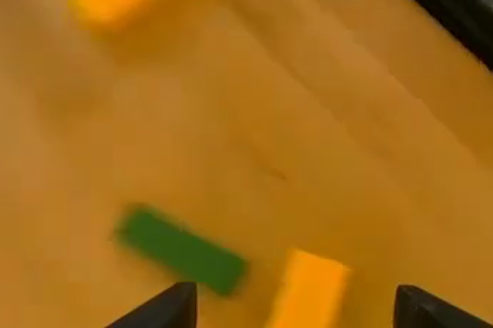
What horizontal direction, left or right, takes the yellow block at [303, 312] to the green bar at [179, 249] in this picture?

left

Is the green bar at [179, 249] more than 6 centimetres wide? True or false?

false

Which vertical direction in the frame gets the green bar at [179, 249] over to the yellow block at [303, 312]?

down

